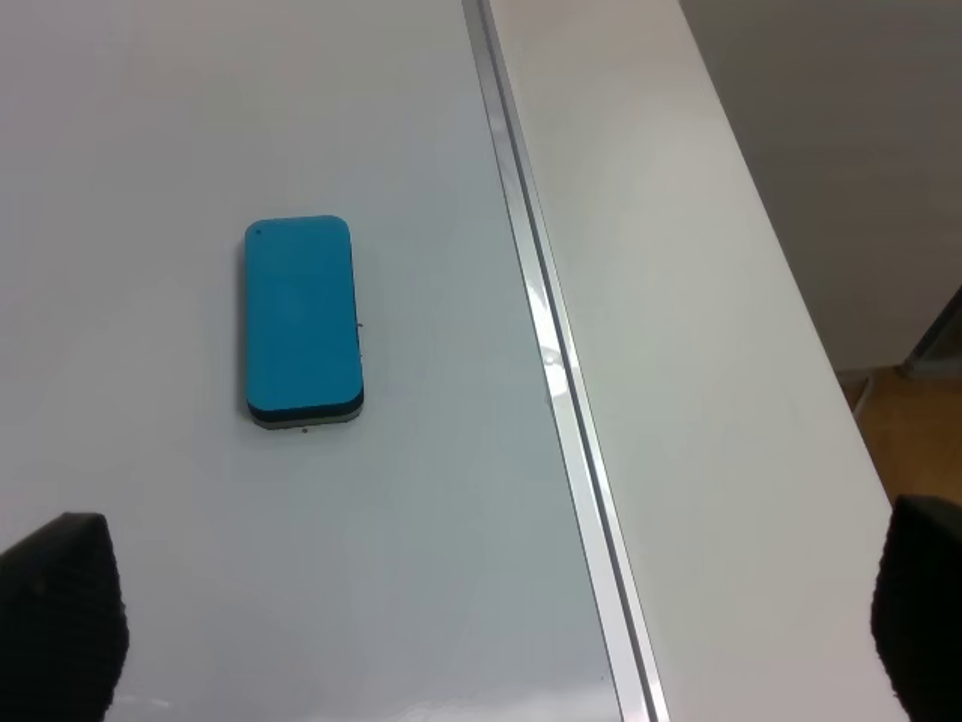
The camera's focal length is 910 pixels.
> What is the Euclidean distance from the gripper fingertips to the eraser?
0.324 m, roughly.
